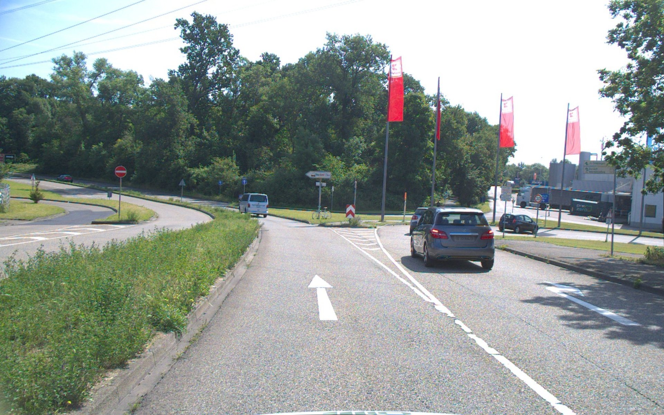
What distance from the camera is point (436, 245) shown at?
1406 centimetres

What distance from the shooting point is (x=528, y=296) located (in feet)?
32.9

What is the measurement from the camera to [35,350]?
3.95m

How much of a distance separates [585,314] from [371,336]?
3692 millimetres

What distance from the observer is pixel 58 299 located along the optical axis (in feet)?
18.1

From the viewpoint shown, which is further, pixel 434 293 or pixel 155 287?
pixel 434 293

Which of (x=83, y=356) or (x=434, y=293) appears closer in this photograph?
(x=83, y=356)

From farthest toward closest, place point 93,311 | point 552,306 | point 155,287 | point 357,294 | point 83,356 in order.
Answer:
point 357,294, point 552,306, point 155,287, point 93,311, point 83,356

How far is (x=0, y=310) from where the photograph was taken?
4321mm

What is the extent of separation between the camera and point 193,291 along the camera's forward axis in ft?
22.5

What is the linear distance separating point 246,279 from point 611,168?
14.0m

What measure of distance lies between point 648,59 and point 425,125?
6385 centimetres

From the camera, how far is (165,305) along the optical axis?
6308 millimetres

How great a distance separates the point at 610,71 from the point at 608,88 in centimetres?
96

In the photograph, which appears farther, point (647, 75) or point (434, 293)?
point (647, 75)

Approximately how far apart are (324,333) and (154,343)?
204cm

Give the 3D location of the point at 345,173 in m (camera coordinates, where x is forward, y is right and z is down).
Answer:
(79.33, 1.17, -4.17)

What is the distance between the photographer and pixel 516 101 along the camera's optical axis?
166 feet

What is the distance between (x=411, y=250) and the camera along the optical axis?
2006 centimetres

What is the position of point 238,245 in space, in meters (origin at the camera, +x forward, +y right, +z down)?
(13.69, -2.44, 0.96)

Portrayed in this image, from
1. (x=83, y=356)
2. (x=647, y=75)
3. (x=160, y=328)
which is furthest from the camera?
(x=647, y=75)

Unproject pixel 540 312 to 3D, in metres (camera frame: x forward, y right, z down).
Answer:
(8.42, 3.05, 1.55)

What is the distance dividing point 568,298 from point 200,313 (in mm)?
6468
